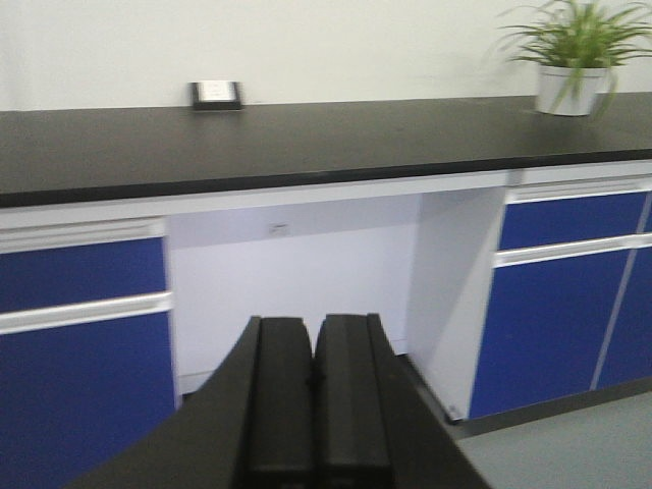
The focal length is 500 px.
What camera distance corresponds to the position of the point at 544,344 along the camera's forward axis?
1242mm

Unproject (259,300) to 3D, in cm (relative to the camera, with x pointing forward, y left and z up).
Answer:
(136.7, 14.7, -21.1)

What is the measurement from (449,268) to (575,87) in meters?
0.61

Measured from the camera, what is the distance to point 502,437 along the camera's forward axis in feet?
4.31

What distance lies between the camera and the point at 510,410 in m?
1.30

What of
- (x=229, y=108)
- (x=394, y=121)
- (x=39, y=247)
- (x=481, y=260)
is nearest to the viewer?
(x=39, y=247)

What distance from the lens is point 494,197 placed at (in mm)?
1078

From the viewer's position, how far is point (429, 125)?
1286 mm

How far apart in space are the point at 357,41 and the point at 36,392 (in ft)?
4.03

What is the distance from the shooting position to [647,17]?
1.69 m

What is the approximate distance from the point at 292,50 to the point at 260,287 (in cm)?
70.2

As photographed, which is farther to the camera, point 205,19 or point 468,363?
point 205,19

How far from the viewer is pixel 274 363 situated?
0.330ft

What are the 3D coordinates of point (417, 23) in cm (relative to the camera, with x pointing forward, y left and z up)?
(156.1, -31.8, 60.9)

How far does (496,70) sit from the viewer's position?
1716mm

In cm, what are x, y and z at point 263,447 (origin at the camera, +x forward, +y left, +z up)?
(7.9, 0.8, -3.5)

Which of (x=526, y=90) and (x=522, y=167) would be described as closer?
(x=522, y=167)

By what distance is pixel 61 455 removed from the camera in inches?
37.53

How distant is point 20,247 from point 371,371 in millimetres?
843

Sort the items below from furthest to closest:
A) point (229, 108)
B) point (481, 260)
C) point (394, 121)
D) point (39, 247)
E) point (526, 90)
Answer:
1. point (526, 90)
2. point (229, 108)
3. point (394, 121)
4. point (481, 260)
5. point (39, 247)

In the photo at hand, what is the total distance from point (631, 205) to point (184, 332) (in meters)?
1.13

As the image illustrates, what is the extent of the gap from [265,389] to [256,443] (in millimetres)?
14

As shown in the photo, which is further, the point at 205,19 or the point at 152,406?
the point at 205,19
